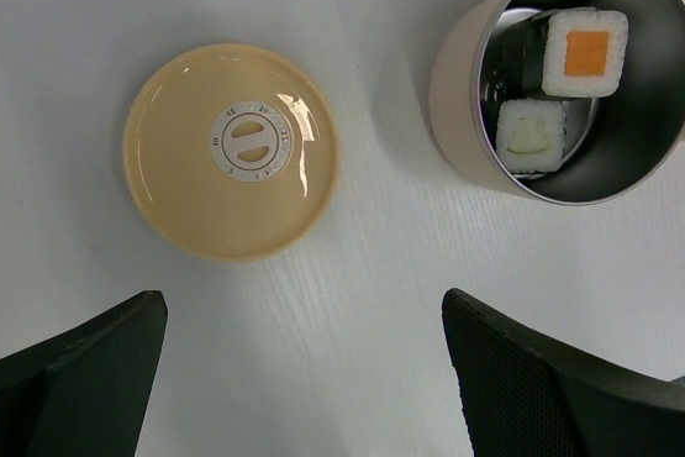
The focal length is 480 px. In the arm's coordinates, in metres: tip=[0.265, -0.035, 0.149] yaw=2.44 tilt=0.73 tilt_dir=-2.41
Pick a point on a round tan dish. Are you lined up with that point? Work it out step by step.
Round tan dish: pixel (231, 146)
Where the gripper would land if it went straight down: (274, 240)
Offset right in the image ≈ -0.022 m
Offset up in the image ≈ 0.052 m
Image right, in the arm's axes = (cos(yaw), sin(yaw)) = (cos(2.44), sin(2.44)) = (-0.764, 0.645)
Image up, in the arm's axes = (-sin(yaw), cos(yaw)) = (-0.645, -0.764)
Move = offset right · image right + offset up · image up = -0.022 · (-0.764, 0.645) + 0.052 · (-0.645, -0.764) = (-0.017, -0.054) m
Goal = tip + move = (0.265, -0.035) + (-0.017, -0.054) = (0.248, -0.089) m
Distance to move = √((-0.017)² + (-0.054)²) = 0.057 m
Lined up (within 0.02 m)? 0.057 ≥ 0.02, so no
